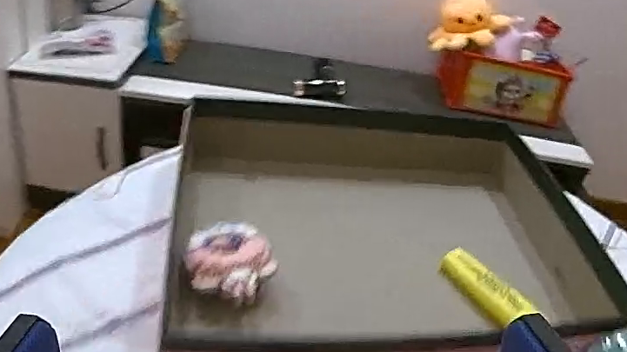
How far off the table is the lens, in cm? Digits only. 24.6
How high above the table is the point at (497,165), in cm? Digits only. 2.2
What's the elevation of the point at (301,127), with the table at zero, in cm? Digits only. 3.9
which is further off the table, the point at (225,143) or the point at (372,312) point at (225,143)
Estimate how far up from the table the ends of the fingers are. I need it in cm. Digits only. 14.7
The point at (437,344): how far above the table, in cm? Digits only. 5.1
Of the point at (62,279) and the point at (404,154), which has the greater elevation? point at (404,154)
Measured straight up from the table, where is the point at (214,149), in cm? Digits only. 1.7
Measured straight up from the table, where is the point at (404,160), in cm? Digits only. 1.6
